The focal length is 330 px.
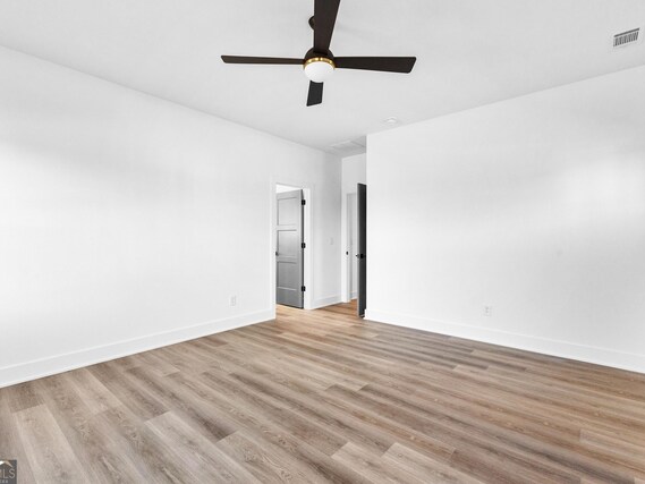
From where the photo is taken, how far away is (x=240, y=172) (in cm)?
449

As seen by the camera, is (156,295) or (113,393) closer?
(113,393)

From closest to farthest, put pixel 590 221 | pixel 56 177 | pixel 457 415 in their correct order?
pixel 457 415 → pixel 56 177 → pixel 590 221

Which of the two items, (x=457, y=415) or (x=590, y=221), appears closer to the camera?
(x=457, y=415)

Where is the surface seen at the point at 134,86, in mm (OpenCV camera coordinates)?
(-1985, -1631, 3326)

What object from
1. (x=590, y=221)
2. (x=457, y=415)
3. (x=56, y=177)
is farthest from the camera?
(x=590, y=221)

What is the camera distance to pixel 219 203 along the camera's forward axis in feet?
13.9

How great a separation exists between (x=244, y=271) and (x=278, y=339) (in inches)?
44.6

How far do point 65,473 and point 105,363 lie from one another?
1.65 meters

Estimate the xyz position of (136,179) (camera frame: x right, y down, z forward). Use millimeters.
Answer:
(-2013, -672, 3415)

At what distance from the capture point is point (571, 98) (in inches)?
137

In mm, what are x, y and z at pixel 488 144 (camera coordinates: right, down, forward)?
(1963, -1166, 4000)

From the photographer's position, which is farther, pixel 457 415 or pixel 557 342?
pixel 557 342

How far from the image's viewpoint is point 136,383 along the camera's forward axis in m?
2.69

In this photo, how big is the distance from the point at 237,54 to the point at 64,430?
3092mm

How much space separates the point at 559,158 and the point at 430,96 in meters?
1.50

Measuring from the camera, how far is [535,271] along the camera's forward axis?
12.1 feet

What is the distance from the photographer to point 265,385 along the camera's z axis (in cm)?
271

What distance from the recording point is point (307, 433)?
80.7 inches

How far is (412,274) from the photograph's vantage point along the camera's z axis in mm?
4615

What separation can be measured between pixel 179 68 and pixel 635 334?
195 inches

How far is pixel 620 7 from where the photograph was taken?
7.67 ft

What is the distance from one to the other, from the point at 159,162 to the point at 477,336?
14.0ft
